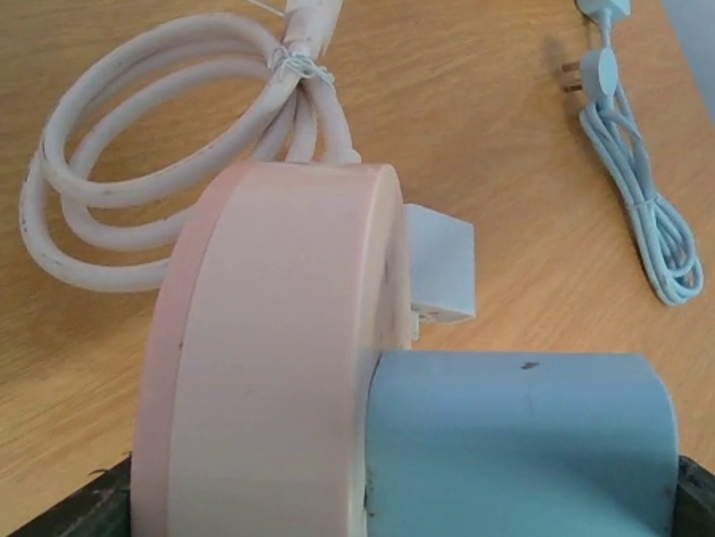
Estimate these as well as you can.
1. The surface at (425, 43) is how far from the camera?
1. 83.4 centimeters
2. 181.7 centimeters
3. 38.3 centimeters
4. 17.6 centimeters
3
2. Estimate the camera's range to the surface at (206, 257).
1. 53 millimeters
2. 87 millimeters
2
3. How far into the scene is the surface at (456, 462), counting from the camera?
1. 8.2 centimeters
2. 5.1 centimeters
1
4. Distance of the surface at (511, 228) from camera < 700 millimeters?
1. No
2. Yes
2
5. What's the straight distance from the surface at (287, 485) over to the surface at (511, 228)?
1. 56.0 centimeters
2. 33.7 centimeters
2
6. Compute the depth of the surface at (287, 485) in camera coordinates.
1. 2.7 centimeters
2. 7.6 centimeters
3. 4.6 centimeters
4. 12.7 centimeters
2
